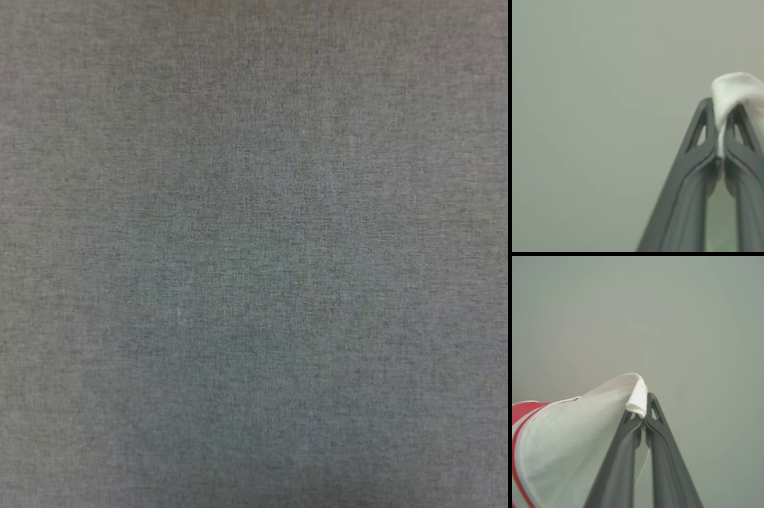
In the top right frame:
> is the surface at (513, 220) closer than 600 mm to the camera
Yes.
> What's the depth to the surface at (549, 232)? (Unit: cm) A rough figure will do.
Approximately 36 cm.
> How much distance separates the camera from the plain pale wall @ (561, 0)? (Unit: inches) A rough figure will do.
Approximately 13 in.
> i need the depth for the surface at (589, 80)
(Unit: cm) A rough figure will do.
Approximately 33 cm.
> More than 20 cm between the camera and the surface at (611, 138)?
Yes.
